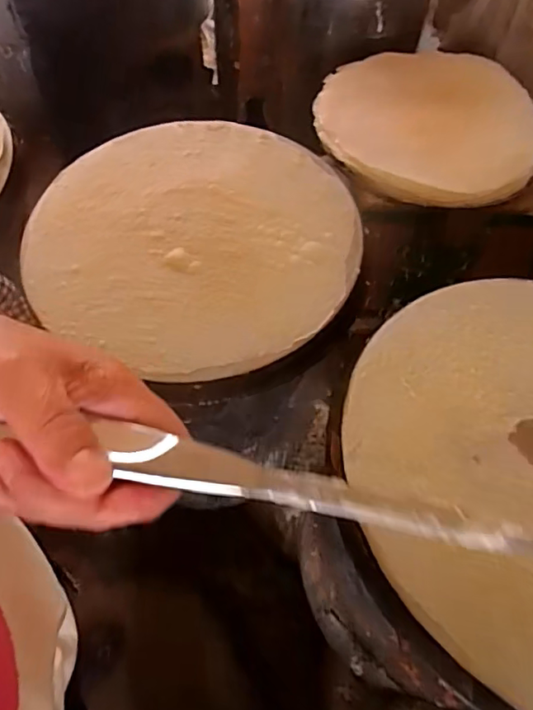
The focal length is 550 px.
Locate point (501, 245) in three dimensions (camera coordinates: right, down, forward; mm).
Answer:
(413, -201, 985)

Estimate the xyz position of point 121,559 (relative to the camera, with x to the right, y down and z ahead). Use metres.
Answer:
(-0.345, 0.471, 1.320)

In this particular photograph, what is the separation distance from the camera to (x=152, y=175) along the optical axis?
66.3 centimetres

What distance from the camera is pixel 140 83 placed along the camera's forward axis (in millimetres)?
1948

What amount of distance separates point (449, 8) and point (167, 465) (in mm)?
1697

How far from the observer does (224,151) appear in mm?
688

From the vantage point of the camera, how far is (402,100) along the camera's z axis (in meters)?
1.014

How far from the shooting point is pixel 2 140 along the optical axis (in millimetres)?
686

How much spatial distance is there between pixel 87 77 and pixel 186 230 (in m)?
1.650

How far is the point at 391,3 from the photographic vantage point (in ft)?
3.569

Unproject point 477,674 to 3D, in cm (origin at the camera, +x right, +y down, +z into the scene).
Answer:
(14.6, 22.1, 42.3)

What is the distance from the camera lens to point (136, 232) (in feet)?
2.008

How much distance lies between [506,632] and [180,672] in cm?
94.4

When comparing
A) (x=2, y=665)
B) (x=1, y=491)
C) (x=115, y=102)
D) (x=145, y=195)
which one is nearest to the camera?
(x=1, y=491)

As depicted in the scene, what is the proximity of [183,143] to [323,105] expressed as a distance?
1.375 feet

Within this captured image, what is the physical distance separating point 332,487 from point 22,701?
0.247 metres

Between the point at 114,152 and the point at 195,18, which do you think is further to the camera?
the point at 195,18

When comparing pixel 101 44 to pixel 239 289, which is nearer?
pixel 239 289

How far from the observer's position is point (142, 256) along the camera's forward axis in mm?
597

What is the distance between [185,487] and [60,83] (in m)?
2.107

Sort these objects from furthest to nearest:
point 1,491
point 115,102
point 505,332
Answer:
point 115,102 > point 505,332 > point 1,491

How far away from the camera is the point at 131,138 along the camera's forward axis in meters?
0.700

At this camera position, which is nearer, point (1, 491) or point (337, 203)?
point (1, 491)
